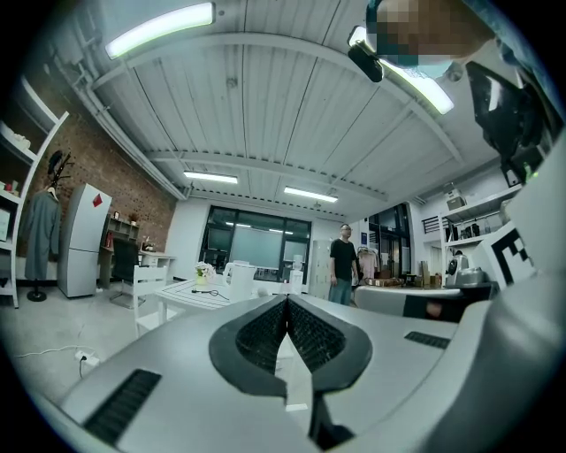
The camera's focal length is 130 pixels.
Please identify which of the spot at pixel x=190, y=278 and the spot at pixel x=372, y=275 is nearest the camera. Reply in plain English.
=> That's the spot at pixel x=190, y=278.
From where this photo was taken, how far away is the spot at pixel x=214, y=253? (Unit: centimeters) Round it. Reply in plain English.
=> 393 cm.
Looking at this photo, what's the depth of the spot at pixel x=337, y=224? (Unit: centimeters) Round it. Reply in plain English.
=> Roughly 466 cm.
How far off is the spot at pixel x=325, y=255 from whoever took this picture? (Unit: centimeters) Round it. Reply in plain English.
=> 379 cm.
Looking at this photo, what's the depth of the spot at pixel x=276, y=167? (Unit: centimeters) Round it. Reply in plain English.
=> Approximately 238 cm.
Camera-to-spot at pixel x=204, y=156 range? (Unit: centimeters) Round it. Reply in plain English.
=> The spot at pixel x=204, y=156 sits about 216 cm away.
